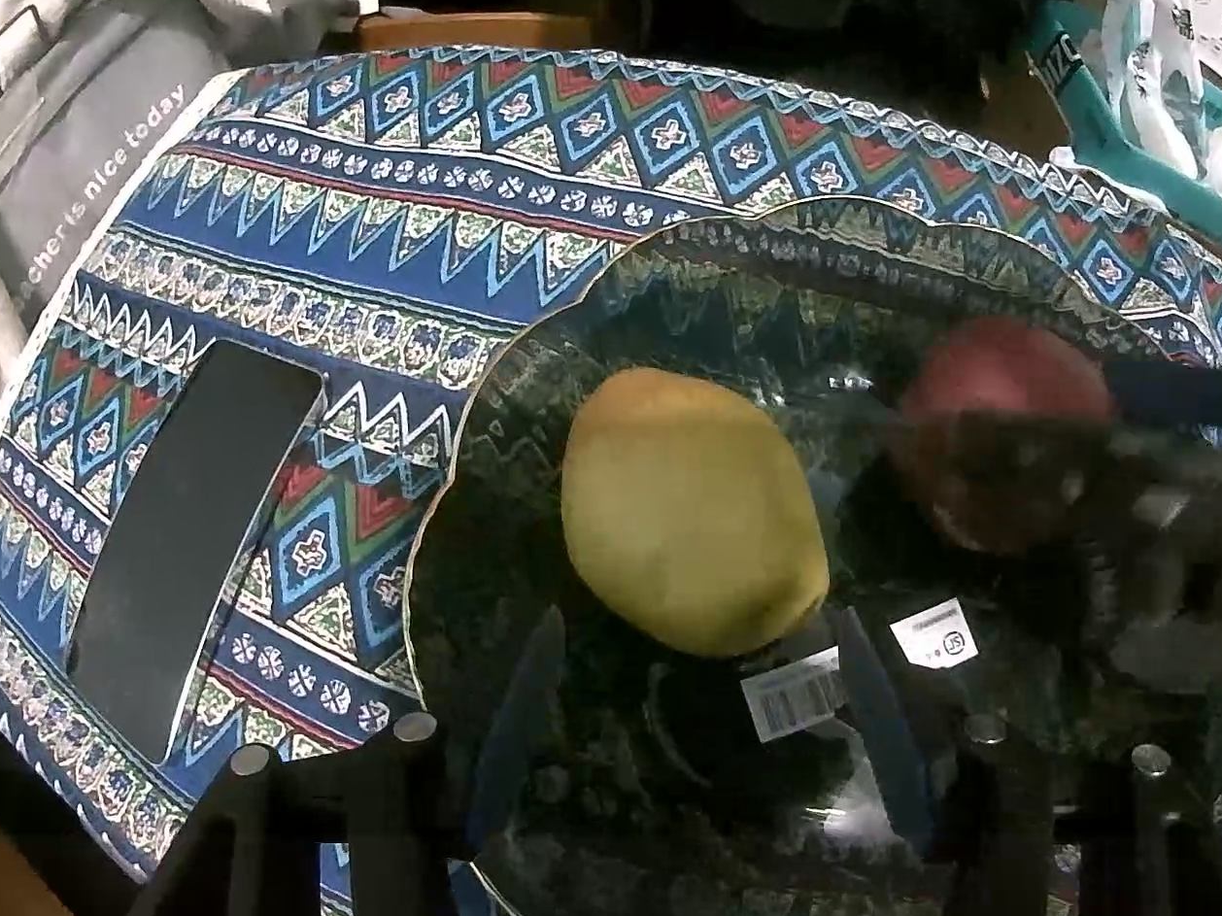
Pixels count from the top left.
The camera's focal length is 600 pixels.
Would the yellow fruit at [692, 512] turn out narrow enough for fingers spreading to 45 millimeters?
Options: Yes | No
No
For moving the yellow fruit at [692, 512] to the apple, state the direction in the image: up or down.
Options: down | up
up
Consider the yellow fruit at [692, 512]. Is the apple to its right or its left in the image?
Options: left | right
right
Left or right: which way does the yellow fruit at [692, 512] travel to reach the plate at [507, 405] in this shot?
Options: right | left
left
Up or down in the image: which way must the apple move to reach the dark phone?
Options: down | up
down
Relative to the dark phone at [186, 541], where is the plate at [507, 405] along the camera's left/right, up/down and forward/back axes?
Options: 135 millimeters to the right, 44 millimeters down, 3 millimeters back | 135 millimeters to the left, 44 millimeters down, 3 millimeters back | 135 millimeters to the right, 44 millimeters up, 3 millimeters back | 135 millimeters to the left, 44 millimeters up, 3 millimeters back
135 millimeters to the right, 44 millimeters up, 3 millimeters back
